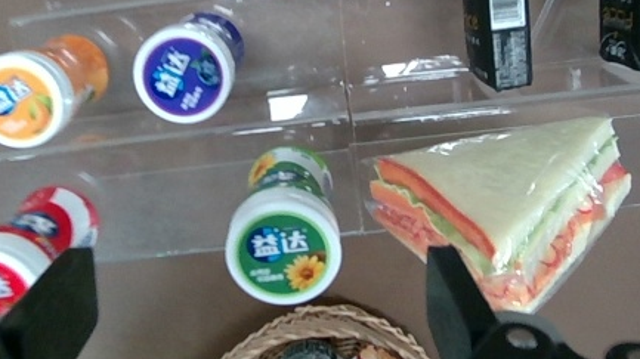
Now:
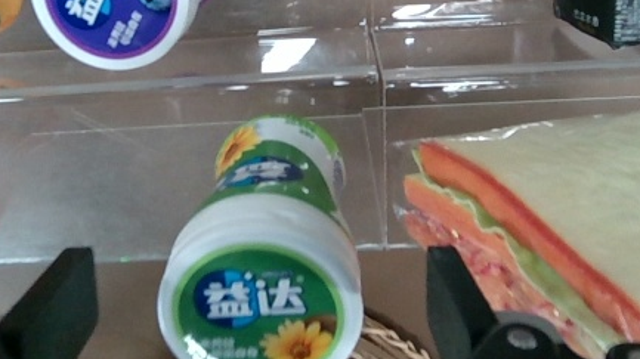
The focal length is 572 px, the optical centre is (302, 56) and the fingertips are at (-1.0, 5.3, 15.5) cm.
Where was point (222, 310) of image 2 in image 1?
[262, 252]
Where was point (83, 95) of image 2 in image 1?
[162, 141]
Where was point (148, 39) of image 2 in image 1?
[206, 103]
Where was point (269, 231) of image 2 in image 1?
[286, 205]
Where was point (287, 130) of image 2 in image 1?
[293, 155]
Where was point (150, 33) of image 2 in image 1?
[207, 99]
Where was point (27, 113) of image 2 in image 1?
[125, 155]
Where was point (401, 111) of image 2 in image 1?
[365, 141]
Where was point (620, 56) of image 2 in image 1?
[504, 96]
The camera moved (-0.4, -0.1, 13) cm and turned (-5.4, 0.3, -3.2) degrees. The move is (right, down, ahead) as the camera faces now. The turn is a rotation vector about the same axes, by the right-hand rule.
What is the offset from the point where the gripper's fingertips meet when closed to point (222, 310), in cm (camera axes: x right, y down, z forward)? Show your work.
In image 1: (262, 252)
Lens distortion: small
Corrected for the turn = (262, 252) rotated by (5.4, -0.3, 3.2) degrees = (251, 191)
Parallax in y = 191 - 310 = -119 px
Pixels from centre = 191 - 56 = 135 px
Depth = (focal length × move down - pixels from centre × move ahead) / parallax = (572 × (-0.1) - 135 × 13) / (-119) = (-57.2 - 1755) / (-119) = -1812.2 / (-119) = 15.2 cm
Right of the camera = (x - centre x) × depth / focal length = (222 - 302) × 15.2 / 572 = -2.1 cm
Down from the camera = (y - centre y) × depth / focal length = (310 - 56) × 15.2 / 572 = 6.7 cm
Offset = (right, down, depth) - fingertips = (-2.1, 6.7, 15.2) - (-1.0, 5.3, 15.5) = (-1.1, 1.4, -0.3) cm
If I closed now, would that point be between the fingertips? maybe
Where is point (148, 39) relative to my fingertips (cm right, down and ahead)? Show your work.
In image 1: (206, 103)
Lens distortion: small
Corrected for the turn = (206, 103) rotated by (5.4, -0.3, 3.2) degrees = (202, 44)
Parallax in x = 202 - 148 = 54 px
Pixels from centre = 202 - 302 = -100 px
Depth = (focal length × move right - pixels from centre × move ahead) / parallax = (572 × (-0.4) - (-100) × 13) / 54 = (-228.8 - (-1300)) / 54 = 1071.2 / 54 = 19.8 cm
Right of the camera = (x - centre x) × depth / focal length = (148 - 302) × 19.8 / 572 = -5.3 cm
Down from the camera = (y - centre y) × depth / focal length = (39 - 56) × 19.8 / 572 = -0.6 cm
Offset = (right, down, depth) - fingertips = (-5.3, -0.6, 19.8) - (-1.0, 5.3, 15.5) = (-4.3, -5.9, 4.3) cm
If I closed now, would that point be between the fingertips? no
